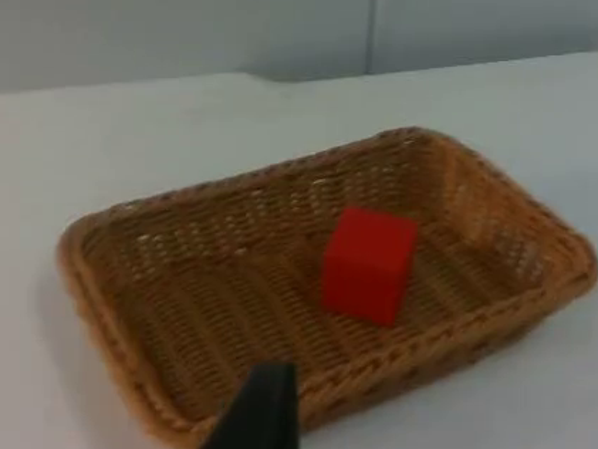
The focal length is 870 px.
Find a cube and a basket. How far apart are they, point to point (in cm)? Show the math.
Cube: pixel (370, 266), depth ≈ 52.1 cm
Basket: pixel (243, 189), depth ≈ 58.5 cm
Difference across the image ≈ 9.3 cm
Depth difference = 58.5 - 52.1 = 6.4 cm
Straight-line distance = √(difference across the image² + depth difference²) = √(9.3² + 6.4²) = 11.3 cm
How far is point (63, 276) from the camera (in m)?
0.509
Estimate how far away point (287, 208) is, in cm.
60.6
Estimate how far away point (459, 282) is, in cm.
58.9
